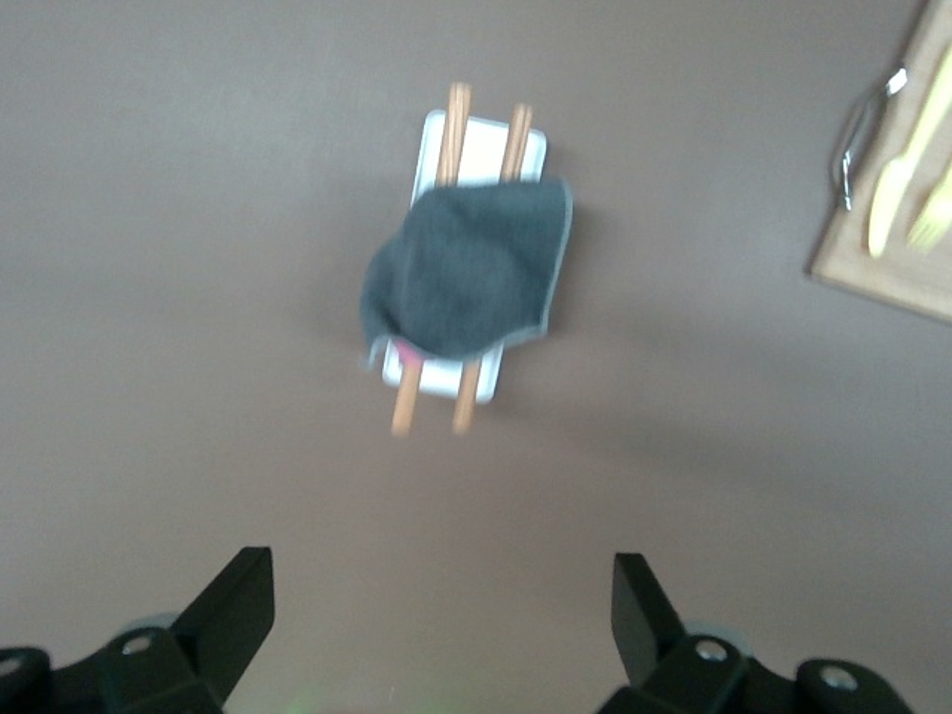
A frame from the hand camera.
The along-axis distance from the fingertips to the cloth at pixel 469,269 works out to 24.9 cm.
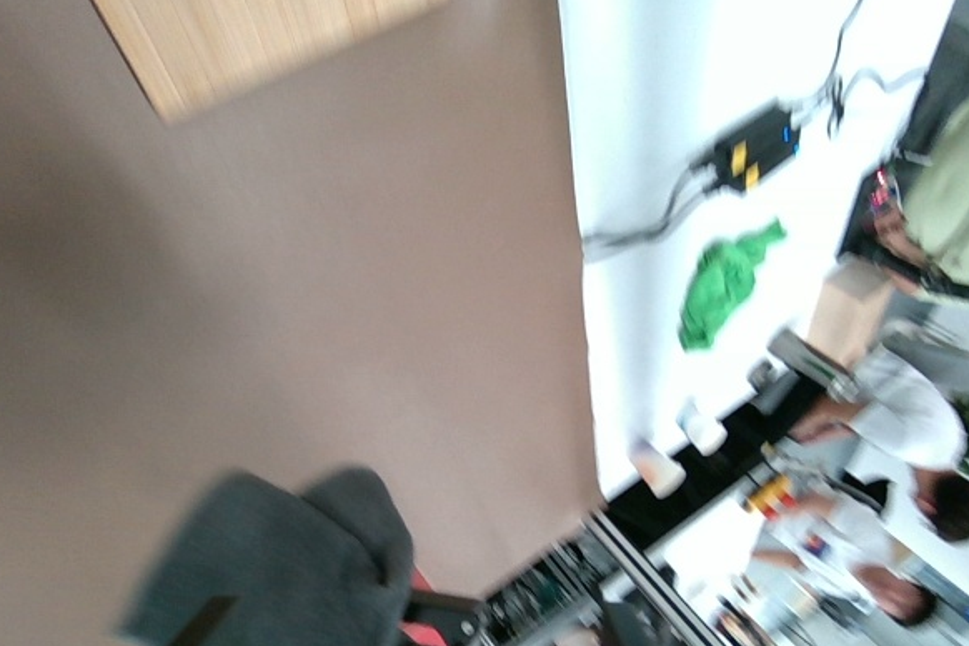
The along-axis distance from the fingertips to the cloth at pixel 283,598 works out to 9.4 cm.
